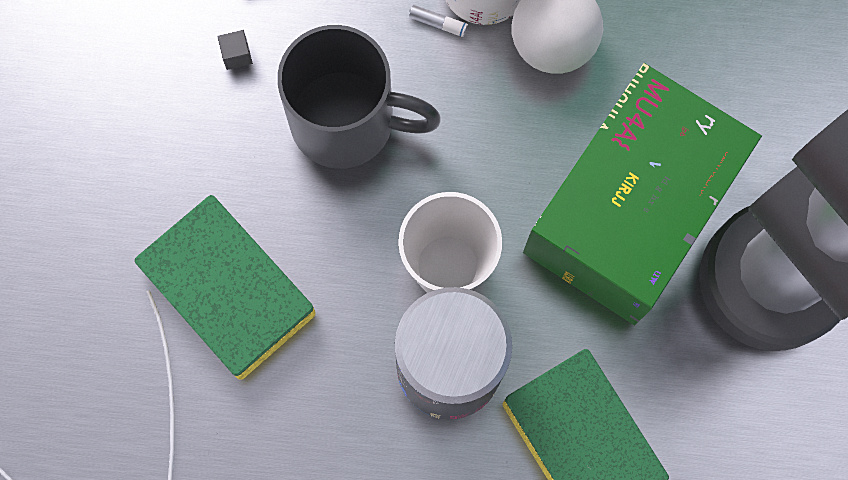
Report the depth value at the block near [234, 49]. 93.0 cm.
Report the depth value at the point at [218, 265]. 88.5 cm.
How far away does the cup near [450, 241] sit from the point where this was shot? 91.4 cm.
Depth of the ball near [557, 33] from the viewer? 89.0 cm.
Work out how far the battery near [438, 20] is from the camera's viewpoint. 94.7 cm.
